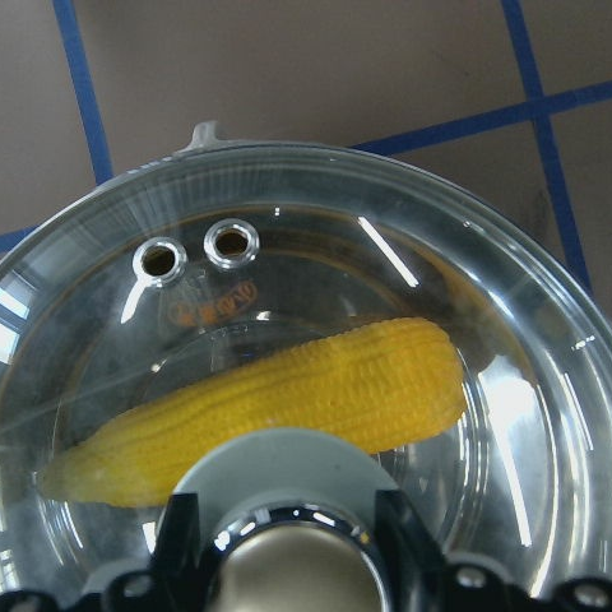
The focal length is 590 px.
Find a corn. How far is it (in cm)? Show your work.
Pixel: (379, 385)
Edges: (38, 484), (459, 363)
Span in pixels = √((459 − 38)² + (484 − 363)²) = 438 px
Actual span ≈ 17.1 cm
Depth = focal length × actual span / span in pixels = 590 × 17.1 / 438 = 23.0 cm
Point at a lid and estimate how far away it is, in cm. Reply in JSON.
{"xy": [214, 258], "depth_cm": 21.8}
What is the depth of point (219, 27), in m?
0.320
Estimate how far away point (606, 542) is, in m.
0.194
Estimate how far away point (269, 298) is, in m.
0.236
